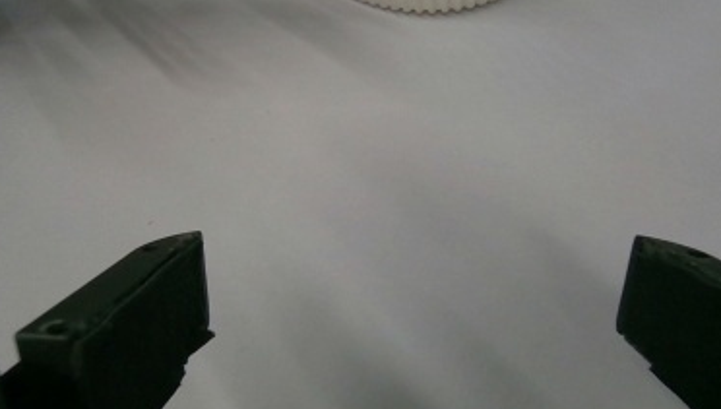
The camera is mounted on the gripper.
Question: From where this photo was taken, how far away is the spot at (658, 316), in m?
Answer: ~0.077m

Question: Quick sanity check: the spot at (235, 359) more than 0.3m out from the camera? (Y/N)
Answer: N

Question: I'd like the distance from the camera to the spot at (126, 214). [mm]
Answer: ~183mm

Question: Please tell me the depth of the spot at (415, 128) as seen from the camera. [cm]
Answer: ~18.8cm

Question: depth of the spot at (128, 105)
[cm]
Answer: ~22.6cm

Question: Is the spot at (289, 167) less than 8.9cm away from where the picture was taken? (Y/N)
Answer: N

